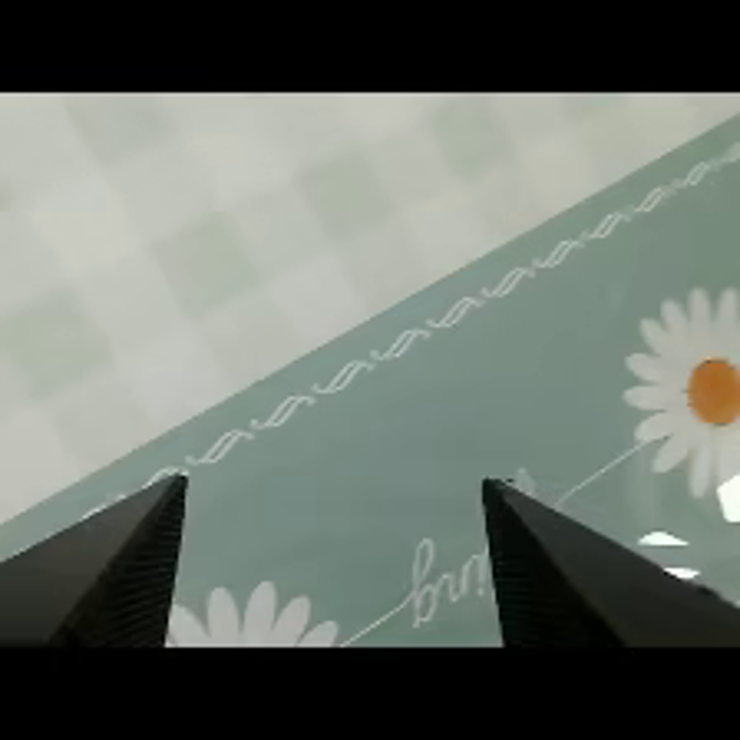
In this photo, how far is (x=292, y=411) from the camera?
1.242 feet

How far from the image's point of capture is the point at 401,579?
39.9 cm

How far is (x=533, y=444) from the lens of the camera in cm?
41.7

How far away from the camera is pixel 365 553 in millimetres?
393

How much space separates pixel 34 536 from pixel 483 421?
8.72 inches

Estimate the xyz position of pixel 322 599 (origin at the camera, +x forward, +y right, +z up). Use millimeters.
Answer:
(388, -11, -106)

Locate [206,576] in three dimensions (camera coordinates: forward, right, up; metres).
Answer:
(0.371, -0.065, -0.091)

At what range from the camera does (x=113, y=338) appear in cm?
35.3

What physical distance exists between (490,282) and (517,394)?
2.36 inches

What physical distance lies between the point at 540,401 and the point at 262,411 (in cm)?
14.8

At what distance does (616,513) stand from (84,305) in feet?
0.967

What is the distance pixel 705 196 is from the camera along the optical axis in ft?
1.481

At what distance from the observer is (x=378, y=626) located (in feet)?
1.301

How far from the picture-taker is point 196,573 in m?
0.370

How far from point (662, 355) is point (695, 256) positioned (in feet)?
0.200

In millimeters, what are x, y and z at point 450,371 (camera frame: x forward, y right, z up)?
(403, 54, 6)

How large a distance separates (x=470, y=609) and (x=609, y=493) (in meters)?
0.099

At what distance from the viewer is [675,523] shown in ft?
1.454
